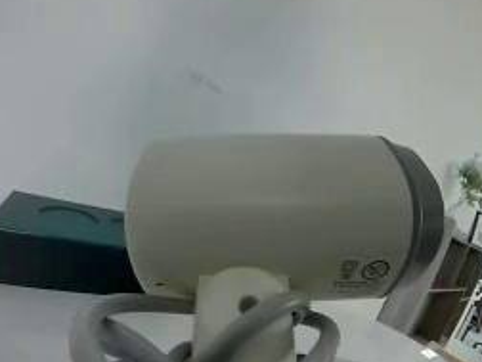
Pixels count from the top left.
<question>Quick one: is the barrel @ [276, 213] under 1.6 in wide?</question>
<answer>nope</answer>
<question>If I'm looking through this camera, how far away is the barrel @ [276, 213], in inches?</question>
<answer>4.0</answer>
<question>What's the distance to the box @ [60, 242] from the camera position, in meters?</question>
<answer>0.297</answer>
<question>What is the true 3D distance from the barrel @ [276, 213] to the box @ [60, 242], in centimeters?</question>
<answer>28.5</answer>
